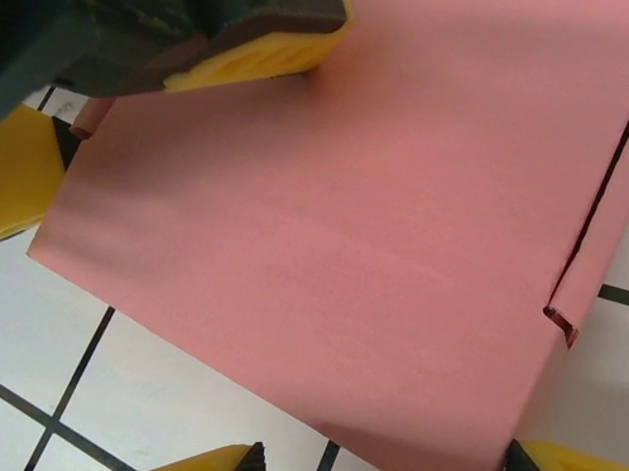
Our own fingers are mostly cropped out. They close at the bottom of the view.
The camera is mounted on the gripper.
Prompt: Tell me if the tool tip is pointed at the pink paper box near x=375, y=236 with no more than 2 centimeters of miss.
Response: No

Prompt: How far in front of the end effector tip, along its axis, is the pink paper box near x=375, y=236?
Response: 3 centimeters

